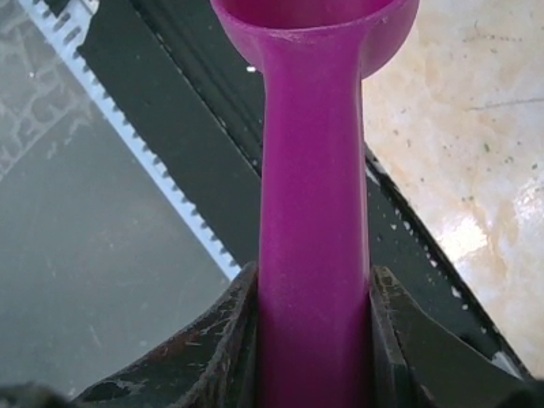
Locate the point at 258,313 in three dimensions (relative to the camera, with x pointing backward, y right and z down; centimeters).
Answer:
(-11.6, -0.2, 2.1)

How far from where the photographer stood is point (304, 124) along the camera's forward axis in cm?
13.1

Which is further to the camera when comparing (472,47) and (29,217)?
(29,217)

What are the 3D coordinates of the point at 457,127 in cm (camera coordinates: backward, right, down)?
(-34.1, 11.1, -4.5)

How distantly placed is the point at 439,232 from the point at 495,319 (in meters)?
0.07

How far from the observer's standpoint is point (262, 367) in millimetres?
112

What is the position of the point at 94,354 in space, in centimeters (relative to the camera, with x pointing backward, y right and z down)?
(-47.7, -13.6, 11.6)

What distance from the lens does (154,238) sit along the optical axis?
16.88 inches

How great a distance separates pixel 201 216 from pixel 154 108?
3.07 inches

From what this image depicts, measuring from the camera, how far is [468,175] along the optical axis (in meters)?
0.35

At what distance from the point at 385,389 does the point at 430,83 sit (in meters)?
0.28

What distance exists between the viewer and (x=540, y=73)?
316 mm

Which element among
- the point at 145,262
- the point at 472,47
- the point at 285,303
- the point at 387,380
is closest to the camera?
the point at 387,380

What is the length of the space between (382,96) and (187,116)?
0.13m

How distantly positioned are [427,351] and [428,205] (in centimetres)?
28.3

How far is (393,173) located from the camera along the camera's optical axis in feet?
1.19

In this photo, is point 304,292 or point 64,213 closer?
point 304,292

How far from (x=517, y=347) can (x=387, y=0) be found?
29.0cm

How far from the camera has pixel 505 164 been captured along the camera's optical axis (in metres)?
0.34

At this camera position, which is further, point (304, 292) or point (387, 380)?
point (304, 292)

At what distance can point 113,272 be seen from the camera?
44.9 centimetres

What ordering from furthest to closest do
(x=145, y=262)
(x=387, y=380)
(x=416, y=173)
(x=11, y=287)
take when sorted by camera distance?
(x=11, y=287)
(x=145, y=262)
(x=416, y=173)
(x=387, y=380)

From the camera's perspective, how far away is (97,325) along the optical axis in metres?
0.47
